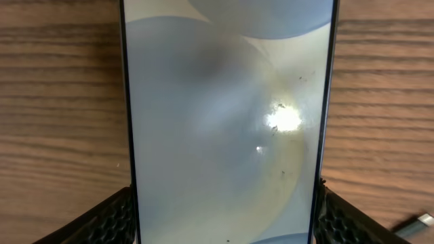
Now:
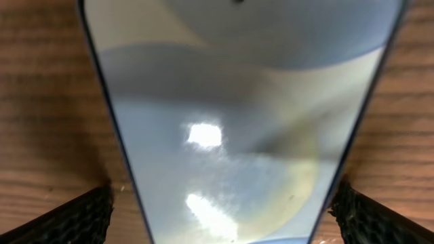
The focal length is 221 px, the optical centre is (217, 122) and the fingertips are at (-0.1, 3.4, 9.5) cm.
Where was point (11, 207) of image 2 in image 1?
[56, 169]
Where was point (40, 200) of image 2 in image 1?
[79, 164]
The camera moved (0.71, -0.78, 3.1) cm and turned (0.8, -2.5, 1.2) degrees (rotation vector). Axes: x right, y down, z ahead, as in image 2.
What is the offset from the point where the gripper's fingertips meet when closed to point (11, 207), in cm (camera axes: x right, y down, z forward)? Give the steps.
Match in image 1: (56, 169)
Lens distortion: small
Without the rotation = (56, 169) rotated by (-0.8, 2.5, -1.2) degrees = (71, 174)
Parallax in x = 71 - 11 = 60 px
Pixels from centre = 71 - 217 = -146 px
Depth = (focal length * move right - pixels from centre * move ahead) / parallax = (221 * 0.71 - (-146) * 3.1) / 60 = (156.91 - (-452.6)) / 60 = 609.51 / 60 = 10.2 cm
Right of the camera = (x - centre x) * depth / focal length = (11 - 217) * 10.2 / 221 = -9.5 cm
Down from the camera = (y - centre y) * depth / focal length = (207 - 122) * 10.2 / 221 = 3.9 cm
From the fingertips = (right, down, depth) - fingertips = (-9.5, 3.9, 10.2) - (-0.1, 3.4, 9.5) = (-9.4, 0.5, 0.7) cm
If I closed now, would that point be between the fingertips? no
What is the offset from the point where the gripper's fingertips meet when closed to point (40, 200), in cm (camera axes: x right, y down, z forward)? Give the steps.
Match in image 1: (79, 164)
Lens distortion: small
Without the rotation = (79, 164) rotated by (-0.8, 2.5, -1.2) degrees = (93, 169)
Parallax in x = 93 - 40 = 53 px
Pixels from centre = 93 - 217 = -124 px
Depth = (focal length * move right - pixels from centre * move ahead) / parallax = (221 * 0.71 - (-124) * 3.1) / 53 = (156.91 - (-384.4)) / 53 = 541.31 / 53 = 10.2 cm
Right of the camera ~ -8.3 cm
Down from the camera ~ 3.7 cm
From the fingertips = (right, down, depth) - fingertips = (-8.3, 3.7, 10.2) - (-0.1, 3.4, 9.5) = (-8.2, 0.3, 0.7) cm
If I closed now, would that point be between the fingertips? no
